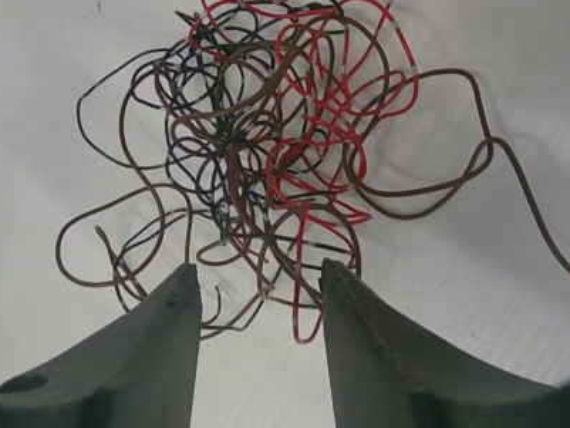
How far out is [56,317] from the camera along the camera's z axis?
32.8 centimetres

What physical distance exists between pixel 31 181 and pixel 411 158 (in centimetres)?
23.4

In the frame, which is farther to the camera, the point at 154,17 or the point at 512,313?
the point at 154,17

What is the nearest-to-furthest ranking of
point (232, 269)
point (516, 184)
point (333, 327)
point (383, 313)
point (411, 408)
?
point (411, 408), point (383, 313), point (333, 327), point (516, 184), point (232, 269)

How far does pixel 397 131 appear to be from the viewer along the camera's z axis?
0.21m

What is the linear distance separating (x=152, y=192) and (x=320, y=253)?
0.10m

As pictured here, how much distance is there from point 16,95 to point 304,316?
0.23 m

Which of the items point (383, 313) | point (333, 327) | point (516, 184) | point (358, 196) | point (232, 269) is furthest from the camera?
point (232, 269)

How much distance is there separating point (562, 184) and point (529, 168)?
0.01 m

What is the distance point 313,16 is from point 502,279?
0.409 ft

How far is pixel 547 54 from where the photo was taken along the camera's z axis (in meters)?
0.18

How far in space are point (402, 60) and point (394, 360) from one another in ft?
0.50

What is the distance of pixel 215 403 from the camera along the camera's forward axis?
0.27 m

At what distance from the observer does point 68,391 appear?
67 millimetres

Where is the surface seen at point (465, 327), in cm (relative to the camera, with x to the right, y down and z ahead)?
(6.6, 4.2, 20.5)

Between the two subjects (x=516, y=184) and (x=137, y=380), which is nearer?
(x=137, y=380)

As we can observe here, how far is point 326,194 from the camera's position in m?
0.23

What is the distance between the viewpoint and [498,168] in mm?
195

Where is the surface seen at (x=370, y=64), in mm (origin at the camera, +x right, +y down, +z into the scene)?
(33, -58, 214)

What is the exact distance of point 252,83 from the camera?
242 millimetres

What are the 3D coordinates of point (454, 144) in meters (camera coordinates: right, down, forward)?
(0.061, -0.025, 0.201)

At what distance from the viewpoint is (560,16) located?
0.594ft

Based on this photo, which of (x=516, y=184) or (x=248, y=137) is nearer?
(x=516, y=184)
